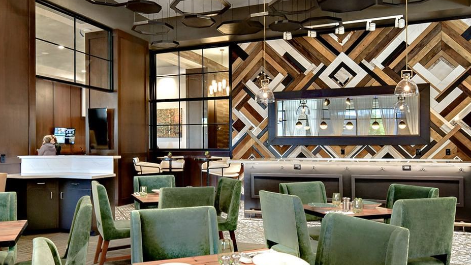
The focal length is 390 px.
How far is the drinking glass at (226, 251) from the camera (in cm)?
198.6
